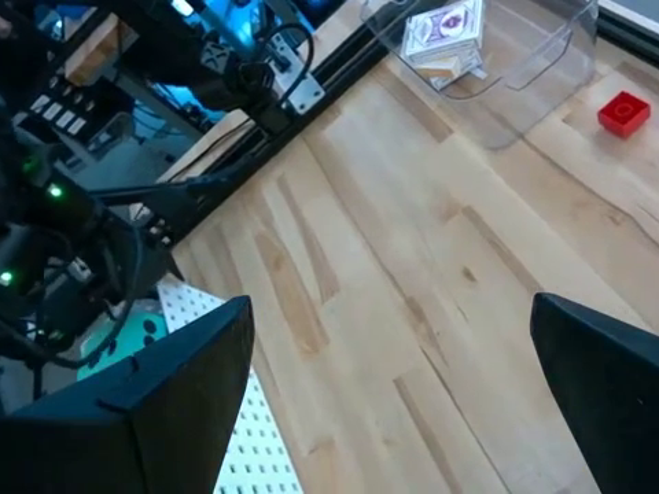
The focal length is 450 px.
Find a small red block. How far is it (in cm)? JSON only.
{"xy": [626, 111], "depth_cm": 42.3}
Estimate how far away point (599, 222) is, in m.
0.416
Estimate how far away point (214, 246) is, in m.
0.697
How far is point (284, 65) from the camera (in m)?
0.730
